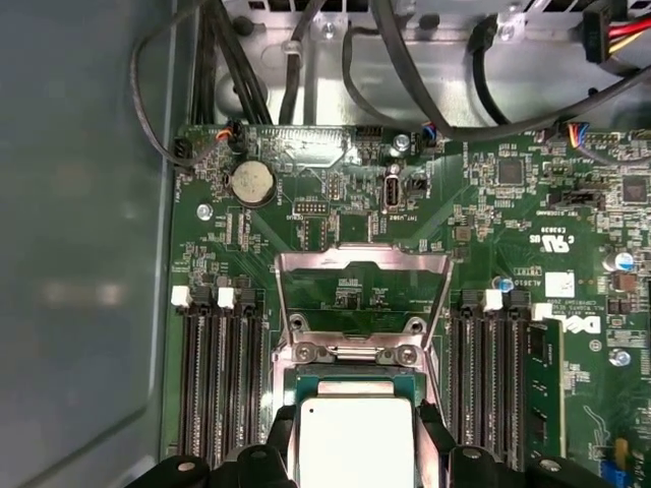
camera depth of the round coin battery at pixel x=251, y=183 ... 7.5 inches
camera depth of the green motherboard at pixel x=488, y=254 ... 7.4 inches
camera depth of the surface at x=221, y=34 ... 8.2 inches
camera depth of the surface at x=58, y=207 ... 4.8 inches
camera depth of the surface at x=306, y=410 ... 5.8 inches
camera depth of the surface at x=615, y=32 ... 6.2 inches
